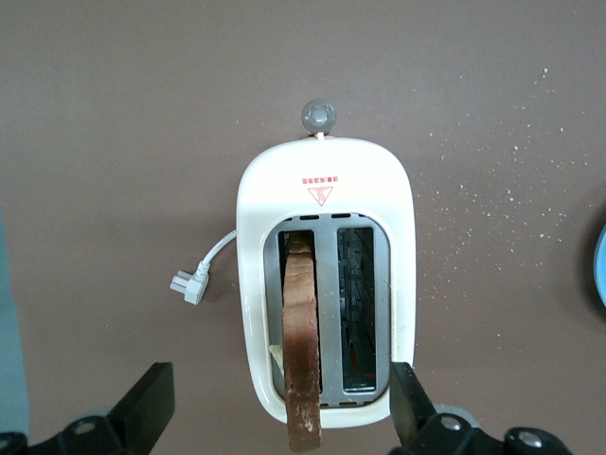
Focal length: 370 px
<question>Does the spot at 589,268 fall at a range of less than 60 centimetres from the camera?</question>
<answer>yes</answer>
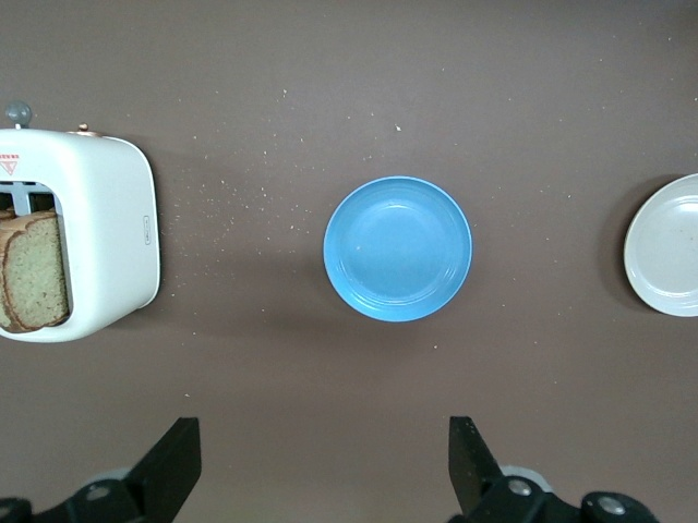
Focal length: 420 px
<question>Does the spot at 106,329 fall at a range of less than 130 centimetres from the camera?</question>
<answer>yes</answer>
